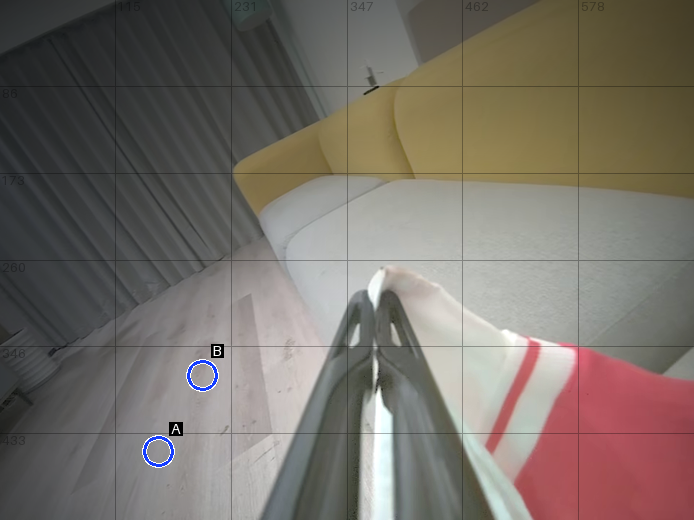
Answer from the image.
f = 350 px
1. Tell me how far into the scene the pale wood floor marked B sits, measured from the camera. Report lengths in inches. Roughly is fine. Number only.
58
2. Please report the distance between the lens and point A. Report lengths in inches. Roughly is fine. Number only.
45
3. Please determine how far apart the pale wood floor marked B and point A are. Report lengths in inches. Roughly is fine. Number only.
14
